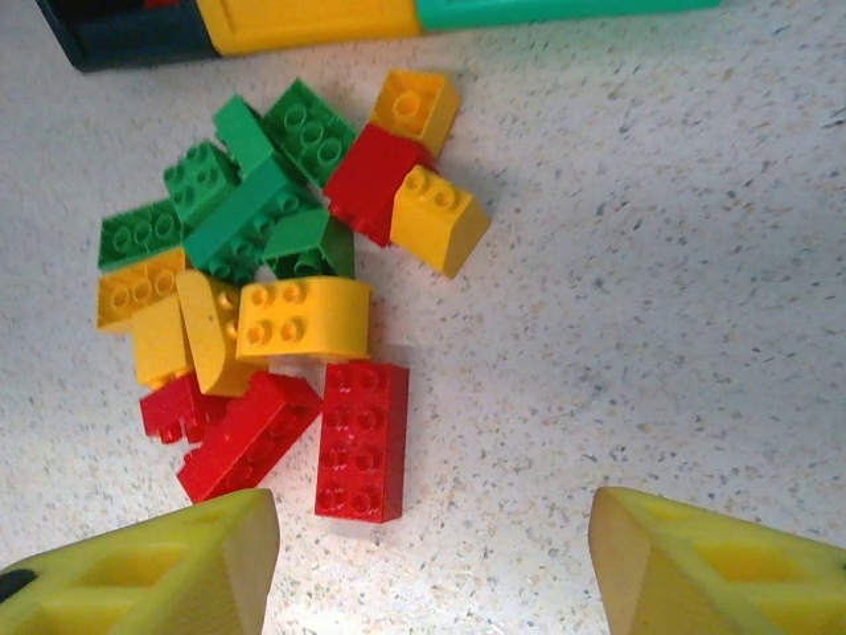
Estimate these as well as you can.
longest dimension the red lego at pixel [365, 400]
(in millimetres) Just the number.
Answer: 62
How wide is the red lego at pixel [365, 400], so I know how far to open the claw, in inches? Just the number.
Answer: 1.4
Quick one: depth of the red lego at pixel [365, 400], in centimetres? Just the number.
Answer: 21.5
